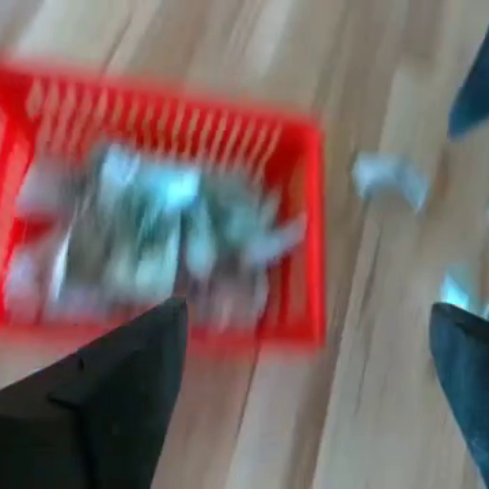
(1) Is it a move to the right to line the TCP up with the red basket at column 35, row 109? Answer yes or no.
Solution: No.
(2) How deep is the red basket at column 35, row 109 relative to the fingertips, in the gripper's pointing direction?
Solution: 4 inches ahead.
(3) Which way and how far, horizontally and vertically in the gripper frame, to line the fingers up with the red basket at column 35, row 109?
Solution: It's 5 inches to the left and 2 inches up in the gripper's frame.
